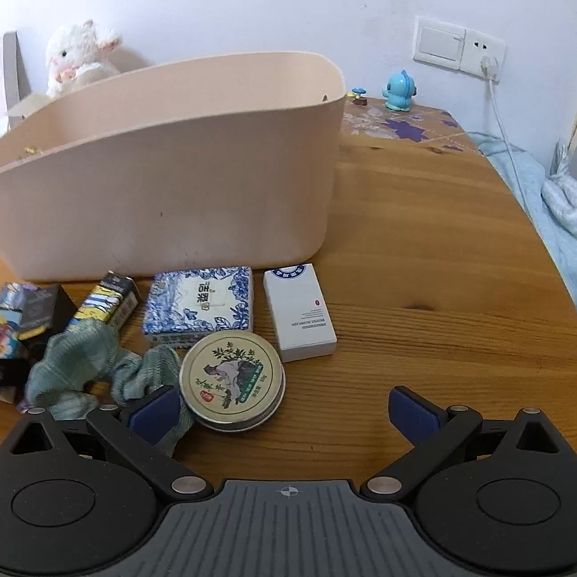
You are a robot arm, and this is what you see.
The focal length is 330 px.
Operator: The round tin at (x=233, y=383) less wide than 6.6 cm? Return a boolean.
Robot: True
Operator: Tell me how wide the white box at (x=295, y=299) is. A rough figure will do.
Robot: That'd be about 3 cm.
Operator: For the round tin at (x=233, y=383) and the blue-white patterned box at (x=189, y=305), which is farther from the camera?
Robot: The blue-white patterned box is deeper.
